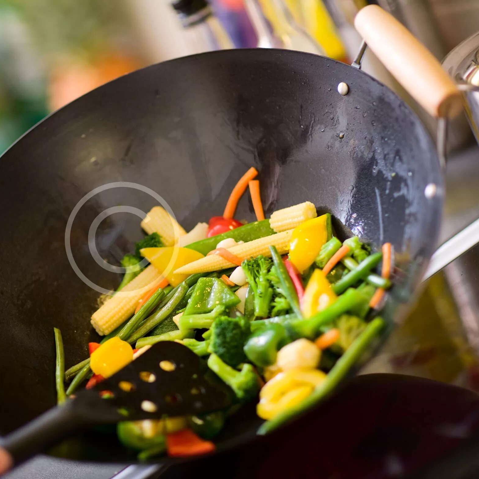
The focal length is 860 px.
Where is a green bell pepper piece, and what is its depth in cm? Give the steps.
Location: (235, 235)
Opposite edges: (185, 247), (271, 227)
Size in pixels = √((271 − 185)² + (247 − 227)²) = 88 px
Real size ≈ 5.6 cm
Depth = focal length × real size ÷ size in pixels = 860 × 5.6 ÷ 88 = 54.7 cm
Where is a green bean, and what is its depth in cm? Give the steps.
Location: (331, 376)
Opposite edges: (259, 434), (384, 323)
Size in pixels = √((384 − 259)² + (434 − 323)²) = 167 px
Real size ≈ 7.9 cm
Depth = focal length × real size ÷ size in pixels = 860 × 7.9 ÷ 167 = 40.7 cm
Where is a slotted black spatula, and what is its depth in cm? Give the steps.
Location: (129, 399)
Opposite edges: (0, 442), (213, 373)
Size in pixels = √((213 − 0)² + (442 − 373)²) = 224 px
Real size ≈ 11.2 cm
Depth = focal length × real size ÷ size in pixels = 860 × 11.2 ÷ 224 = 43.0 cm
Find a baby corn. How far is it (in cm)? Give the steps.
Location: (240, 253)
Opposite edges: (108, 301), (290, 237)
Size in pixels = √((290 − 108)² + (301 − 237)²) = 193 px
Real size ≈ 11.8 cm
Depth = focal length × real size ÷ size in pixels = 860 × 11.8 ÷ 193 = 52.6 cm
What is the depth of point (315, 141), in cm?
52.7
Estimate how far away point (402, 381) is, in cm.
48.1
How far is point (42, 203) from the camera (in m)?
0.577
